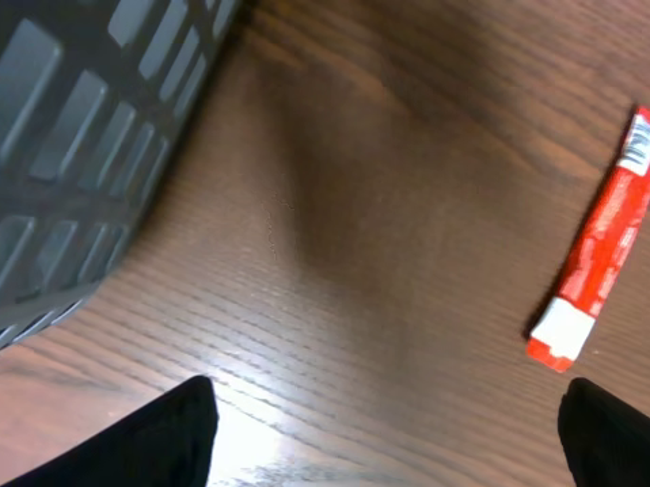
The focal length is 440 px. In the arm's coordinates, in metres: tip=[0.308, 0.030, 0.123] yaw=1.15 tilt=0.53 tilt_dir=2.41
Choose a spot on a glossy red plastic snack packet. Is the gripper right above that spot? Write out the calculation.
Glossy red plastic snack packet: at (605, 239)
Going straight down, the gripper lands at: (337, 322)
Gap right in the image ≈ 0.146 m
Gap up in the image ≈ 0.044 m
Image right, in the arm's axes = (cos(yaw), sin(yaw)) = (cos(1.15), sin(1.15)) = (0.408, 0.913)
Image up, in the arm's axes = (-sin(yaw), cos(yaw)) = (-0.913, 0.408)
Move = gap right × image right + gap up × image up = 0.146 × (0.408, 0.913) + 0.044 × (-0.913, 0.408) = (0.019, 0.151) m
Goal = tip + move = (0.308, 0.030) + (0.019, 0.151) = (0.327, 0.181) m
Length of the move = √(0.019² + 0.151²) = 0.152 m
Lined up (within 0.02 m)? 0.152 ≥ 0.02, so no
